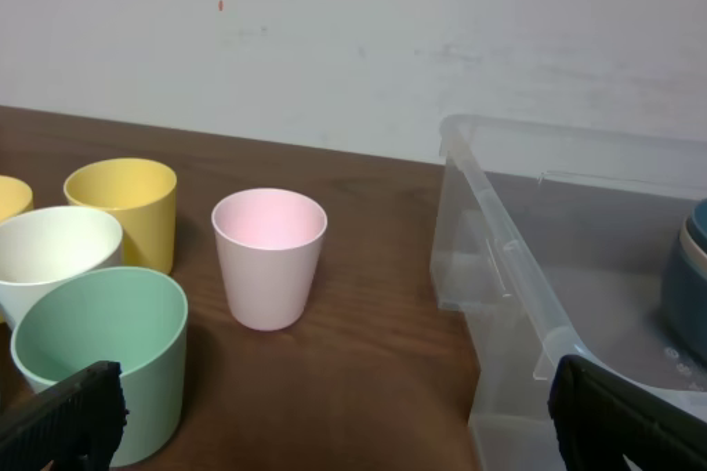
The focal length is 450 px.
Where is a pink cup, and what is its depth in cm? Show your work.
Location: (268, 221)
Opposite edges: (263, 188), (288, 325)
Size in pixels = √((288 - 263)² + (325 - 188)²) = 139 px
True size ≈ 10.3 cm
Distance = focal length · true size / size in pixels = 450 · 10.3 / 139 = 33.3 cm
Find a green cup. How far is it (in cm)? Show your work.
Location: (112, 316)
Opposite edges: (54, 289), (180, 408)
Size in pixels = √((180 - 54)² + (408 - 289)²) = 173 px
True size ≈ 9.1 cm
Distance = focal length · true size / size in pixels = 450 · 9.1 / 173 = 23.7 cm
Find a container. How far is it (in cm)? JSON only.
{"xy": [569, 200], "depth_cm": 38.8}
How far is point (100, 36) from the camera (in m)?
0.582
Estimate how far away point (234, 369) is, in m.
0.299
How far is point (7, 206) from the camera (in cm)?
31.1
